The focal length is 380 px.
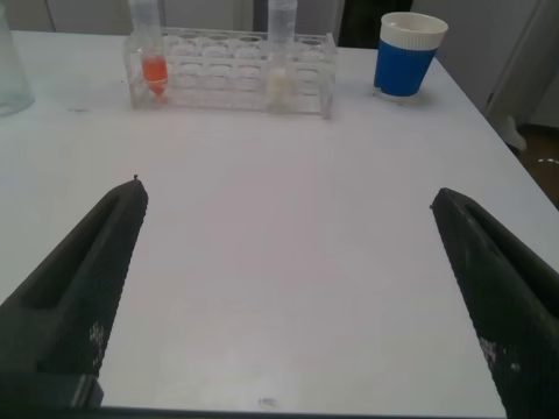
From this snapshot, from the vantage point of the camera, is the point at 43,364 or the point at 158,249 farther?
the point at 158,249

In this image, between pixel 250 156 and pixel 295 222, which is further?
pixel 250 156

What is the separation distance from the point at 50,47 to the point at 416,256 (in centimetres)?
60.9

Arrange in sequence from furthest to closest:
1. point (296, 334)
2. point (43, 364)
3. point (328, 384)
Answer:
point (296, 334), point (328, 384), point (43, 364)

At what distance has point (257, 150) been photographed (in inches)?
15.50

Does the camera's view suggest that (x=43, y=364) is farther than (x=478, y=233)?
No

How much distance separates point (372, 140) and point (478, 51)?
129.3cm

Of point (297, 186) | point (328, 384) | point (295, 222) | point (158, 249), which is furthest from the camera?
point (297, 186)

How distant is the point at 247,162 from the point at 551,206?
0.946ft

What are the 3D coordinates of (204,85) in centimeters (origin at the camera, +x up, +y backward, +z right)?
(15.1, -45.7, -9.2)

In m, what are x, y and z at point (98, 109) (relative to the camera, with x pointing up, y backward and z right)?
(0.117, -0.433, -0.214)

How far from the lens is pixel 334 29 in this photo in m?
1.145

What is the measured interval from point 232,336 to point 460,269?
0.167 metres

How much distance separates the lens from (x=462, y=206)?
4.43 inches

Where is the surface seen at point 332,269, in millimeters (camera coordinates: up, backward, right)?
(-45, -287, 39)

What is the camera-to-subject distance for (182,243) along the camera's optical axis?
0.963 ft

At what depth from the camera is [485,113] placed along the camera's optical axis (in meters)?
1.564

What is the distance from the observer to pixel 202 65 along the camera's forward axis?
1.421 ft

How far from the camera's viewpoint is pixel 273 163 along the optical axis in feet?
1.241

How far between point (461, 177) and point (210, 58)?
0.979 ft

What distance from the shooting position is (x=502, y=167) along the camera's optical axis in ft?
1.326

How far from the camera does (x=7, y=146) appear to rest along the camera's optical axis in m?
0.371

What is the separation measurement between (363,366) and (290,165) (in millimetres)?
205
